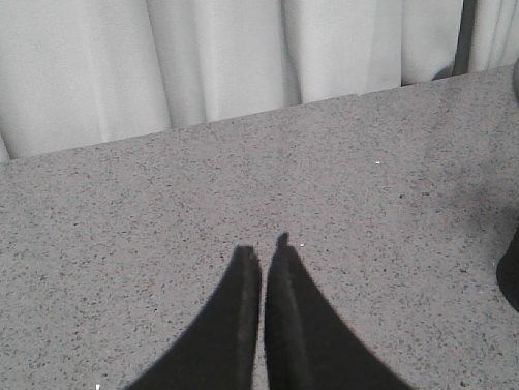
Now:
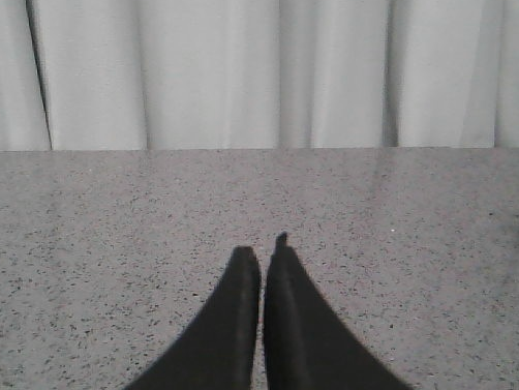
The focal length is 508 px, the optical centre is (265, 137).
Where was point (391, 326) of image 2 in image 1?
out of view
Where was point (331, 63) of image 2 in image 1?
[215, 29]
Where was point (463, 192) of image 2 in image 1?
[372, 166]
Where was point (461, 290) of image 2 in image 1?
[376, 326]
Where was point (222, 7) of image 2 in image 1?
out of view
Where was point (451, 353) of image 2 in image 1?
out of view
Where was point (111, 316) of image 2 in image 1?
out of view
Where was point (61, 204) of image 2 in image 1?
out of view
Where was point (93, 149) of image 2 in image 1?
out of view
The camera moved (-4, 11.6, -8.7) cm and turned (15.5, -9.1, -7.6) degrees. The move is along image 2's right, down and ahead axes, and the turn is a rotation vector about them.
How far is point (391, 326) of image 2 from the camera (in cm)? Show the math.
In image 1: out of view, so can't triangulate
Estimated depth ≈ 33.3 cm
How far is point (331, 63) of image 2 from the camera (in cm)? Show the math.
In image 1: (215, 29)
Lens distortion: small
Without the rotation = (215, 29) rotated by (-15.5, 9.1, 7.6) degrees = (302, 168)
Parallax in y = 168 - 63 = 105 px
Pixels from centre = 168 - 137 = 31 px
Depth = (focal length · move down - pixels from centre · move ahead) / parallax = (508 · 11.6 - 31 · (-8.7)) / 105 = (5892.8 - (-269.7)) / 105 = 6162.5 / 105 = 58.7 cm
